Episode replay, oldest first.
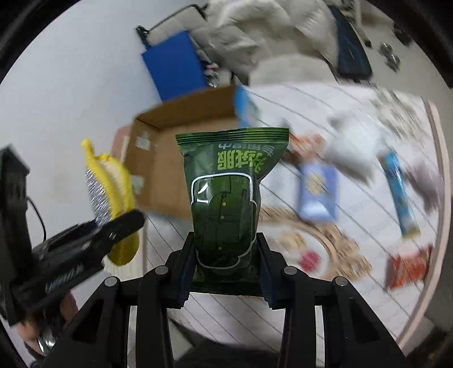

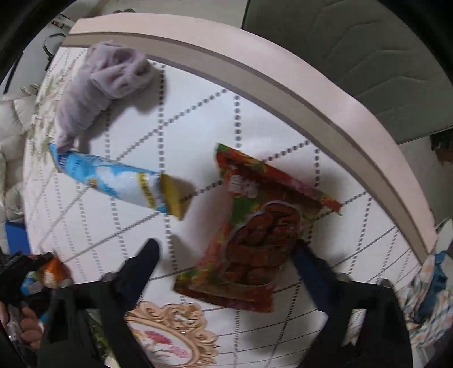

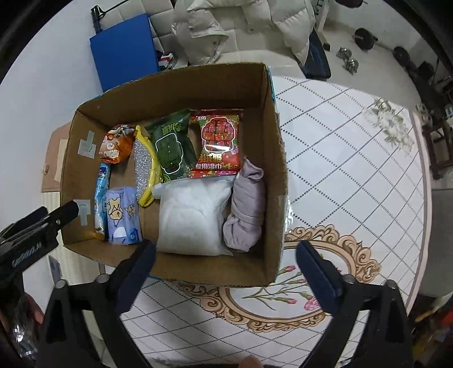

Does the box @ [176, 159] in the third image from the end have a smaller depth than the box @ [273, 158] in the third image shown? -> no
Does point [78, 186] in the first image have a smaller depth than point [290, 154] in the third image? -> no
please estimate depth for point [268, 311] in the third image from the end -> about 0.333 metres
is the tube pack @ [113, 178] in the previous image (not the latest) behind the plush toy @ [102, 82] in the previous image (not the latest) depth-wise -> yes
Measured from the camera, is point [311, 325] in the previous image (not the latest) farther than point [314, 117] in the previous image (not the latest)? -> yes
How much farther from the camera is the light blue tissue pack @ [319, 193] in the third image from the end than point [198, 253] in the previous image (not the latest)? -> 0.151 metres
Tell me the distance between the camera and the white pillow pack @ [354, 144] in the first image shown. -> about 0.278 metres
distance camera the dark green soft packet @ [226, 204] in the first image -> about 0.098 metres
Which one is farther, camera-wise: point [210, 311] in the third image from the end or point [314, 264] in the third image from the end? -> point [210, 311] in the third image from the end
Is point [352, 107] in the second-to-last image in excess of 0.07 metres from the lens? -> yes
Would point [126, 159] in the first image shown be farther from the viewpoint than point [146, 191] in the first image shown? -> no
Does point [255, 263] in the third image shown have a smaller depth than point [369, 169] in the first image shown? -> yes
